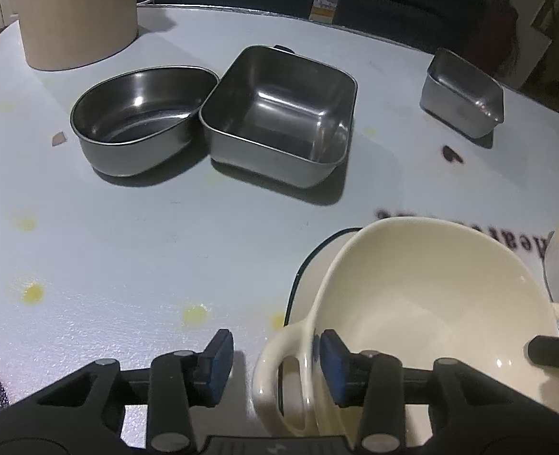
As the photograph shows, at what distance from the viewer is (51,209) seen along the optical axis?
8.33 inches

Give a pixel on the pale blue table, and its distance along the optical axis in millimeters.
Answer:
(133, 241), 212 millimeters

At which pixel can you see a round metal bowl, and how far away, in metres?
(138,121), 0.261 metres

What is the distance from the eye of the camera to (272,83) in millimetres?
304

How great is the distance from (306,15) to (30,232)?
0.799 m

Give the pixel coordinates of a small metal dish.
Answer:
[463, 95]

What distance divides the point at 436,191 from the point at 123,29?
35.6cm

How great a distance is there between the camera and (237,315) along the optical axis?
0.199 meters

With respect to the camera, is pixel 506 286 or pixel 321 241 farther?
pixel 321 241

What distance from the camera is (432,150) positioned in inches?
13.09

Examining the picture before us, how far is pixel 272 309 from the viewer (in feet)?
0.673

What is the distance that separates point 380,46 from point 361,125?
220mm

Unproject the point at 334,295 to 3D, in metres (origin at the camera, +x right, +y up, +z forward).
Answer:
(0.026, -0.032, 0.167)

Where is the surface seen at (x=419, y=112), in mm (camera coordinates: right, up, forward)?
(158, 132, 371)

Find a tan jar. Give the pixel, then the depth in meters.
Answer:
[76,2], 0.251 meters

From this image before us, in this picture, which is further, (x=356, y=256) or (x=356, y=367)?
(x=356, y=256)

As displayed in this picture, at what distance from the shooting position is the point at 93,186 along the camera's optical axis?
22.9cm

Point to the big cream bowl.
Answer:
(430, 303)

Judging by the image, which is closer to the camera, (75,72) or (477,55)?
(75,72)

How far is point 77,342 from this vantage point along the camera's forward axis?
0.169m

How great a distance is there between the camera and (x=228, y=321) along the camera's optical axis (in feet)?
0.643

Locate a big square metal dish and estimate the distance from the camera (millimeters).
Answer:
(281, 117), 303 millimeters

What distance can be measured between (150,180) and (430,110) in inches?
12.07
